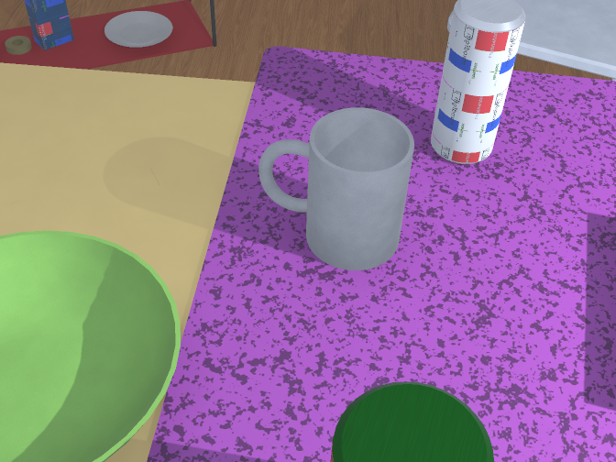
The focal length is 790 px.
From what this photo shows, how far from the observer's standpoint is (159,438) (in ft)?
1.57

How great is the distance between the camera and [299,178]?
642 mm

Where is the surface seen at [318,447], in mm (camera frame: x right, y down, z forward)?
(6, 130, 477)

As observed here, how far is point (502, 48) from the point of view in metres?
0.57

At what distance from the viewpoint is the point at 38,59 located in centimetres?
235.4

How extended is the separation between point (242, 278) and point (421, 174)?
18.0cm

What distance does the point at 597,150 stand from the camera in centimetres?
67.7

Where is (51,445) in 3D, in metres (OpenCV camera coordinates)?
(-0.150, 0.125, 0.473)

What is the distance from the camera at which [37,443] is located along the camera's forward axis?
0.47 meters

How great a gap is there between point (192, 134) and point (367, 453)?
0.39m

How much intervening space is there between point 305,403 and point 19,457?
169 millimetres

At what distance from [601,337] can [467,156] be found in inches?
7.41

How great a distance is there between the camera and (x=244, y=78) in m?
2.33

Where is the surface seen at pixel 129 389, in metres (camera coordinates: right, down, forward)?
(-0.109, 0.097, 0.493)

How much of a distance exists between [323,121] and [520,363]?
210 mm

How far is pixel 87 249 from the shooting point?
0.54 meters

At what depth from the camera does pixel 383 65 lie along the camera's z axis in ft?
2.48

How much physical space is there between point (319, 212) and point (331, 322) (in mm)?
76
